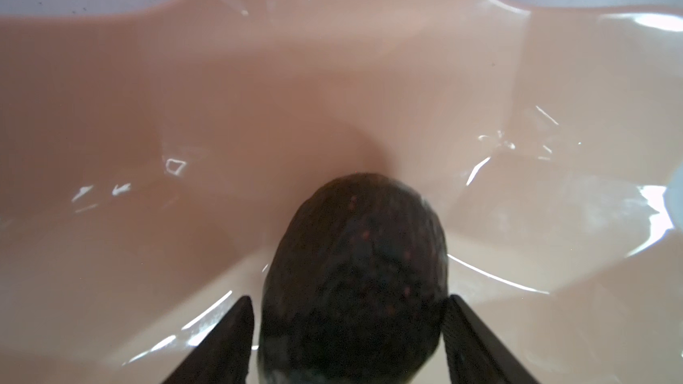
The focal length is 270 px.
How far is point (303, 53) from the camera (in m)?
0.07
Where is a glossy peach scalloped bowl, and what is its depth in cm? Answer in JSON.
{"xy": [154, 131], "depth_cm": 7.6}
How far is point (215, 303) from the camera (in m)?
0.11
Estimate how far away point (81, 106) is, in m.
0.06
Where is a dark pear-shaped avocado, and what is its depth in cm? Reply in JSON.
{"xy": [355, 288], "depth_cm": 7.0}
